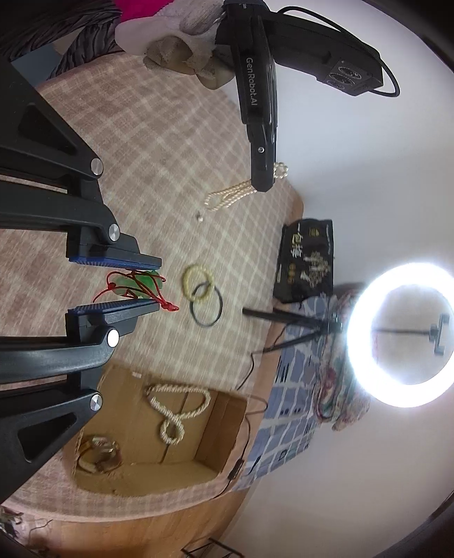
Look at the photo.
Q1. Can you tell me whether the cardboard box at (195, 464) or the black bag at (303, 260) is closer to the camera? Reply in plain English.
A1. That would be the cardboard box.

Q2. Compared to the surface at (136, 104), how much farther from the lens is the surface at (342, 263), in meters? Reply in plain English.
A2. Roughly 0.687 meters.

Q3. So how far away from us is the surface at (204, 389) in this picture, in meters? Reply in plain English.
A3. 0.318 meters, roughly.

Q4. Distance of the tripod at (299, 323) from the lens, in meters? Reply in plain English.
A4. It's about 0.397 meters away.

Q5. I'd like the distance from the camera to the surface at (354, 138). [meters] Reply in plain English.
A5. Estimated at 0.411 meters.

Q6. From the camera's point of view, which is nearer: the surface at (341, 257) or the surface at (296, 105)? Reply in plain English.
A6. The surface at (296, 105) is nearer.

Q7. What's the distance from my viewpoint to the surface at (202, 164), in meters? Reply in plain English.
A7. Looks like 0.354 meters.

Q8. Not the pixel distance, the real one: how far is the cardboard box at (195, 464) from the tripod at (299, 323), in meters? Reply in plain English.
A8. About 0.341 meters apart.

